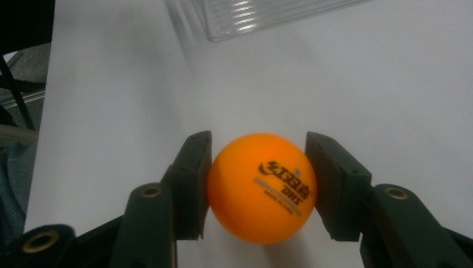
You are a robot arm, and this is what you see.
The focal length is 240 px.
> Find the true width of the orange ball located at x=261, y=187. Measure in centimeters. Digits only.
3.1
